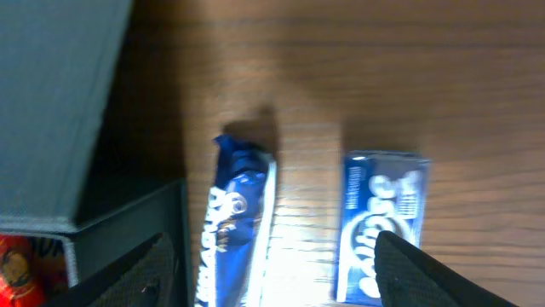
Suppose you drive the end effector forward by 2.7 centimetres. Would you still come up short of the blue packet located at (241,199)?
Yes
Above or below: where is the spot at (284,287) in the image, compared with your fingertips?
Below
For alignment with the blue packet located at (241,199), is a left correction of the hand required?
Yes
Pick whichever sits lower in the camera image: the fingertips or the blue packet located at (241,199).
The fingertips
